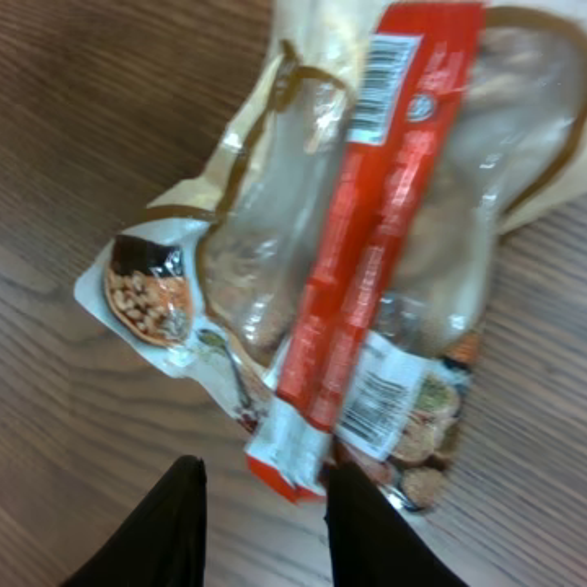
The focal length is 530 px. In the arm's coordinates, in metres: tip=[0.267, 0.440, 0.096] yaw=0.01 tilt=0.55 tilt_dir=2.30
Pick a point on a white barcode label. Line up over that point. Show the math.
White barcode label: at (392, 54)
Going straight down, the gripper lands at: (363, 398)
Error right in the image ≈ 0.009 m
Error up in the image ≈ 0.102 m
Image right, in the arm's axes = (cos(yaw), sin(yaw)) = (cos(0.01), sin(0.01)) = (1.000, 0.010)
Image up, in the arm's axes = (-sin(yaw), cos(yaw)) = (-0.010, 1.000)
Move = error right · image right + error up · image up = 0.009 · (1.000, 0.010) + 0.102 · (-0.010, 1.000) = (0.008, 0.102) m
Target = tip + move = (0.267, 0.440) + (0.008, 0.102) = (0.275, 0.542) m
Length of the move = √(0.008² + 0.102²) = 0.102 m
Lined up before the move (within 0.02 m)? 0.102 ≥ 0.02, so no
